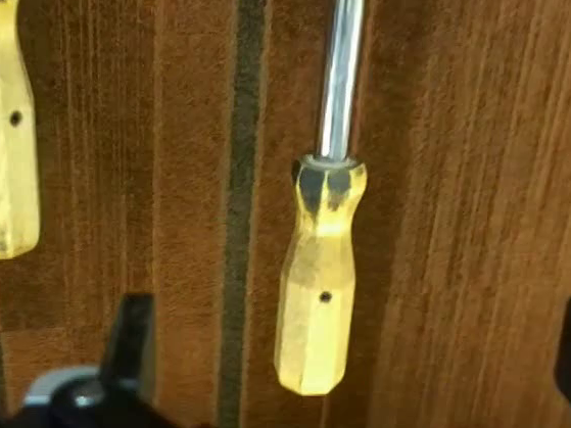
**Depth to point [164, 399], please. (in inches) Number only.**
55.6

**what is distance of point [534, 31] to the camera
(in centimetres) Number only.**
136.0

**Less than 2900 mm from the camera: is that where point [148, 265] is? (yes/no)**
Yes

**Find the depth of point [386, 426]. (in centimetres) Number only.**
167.0

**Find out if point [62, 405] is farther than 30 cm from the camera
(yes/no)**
No

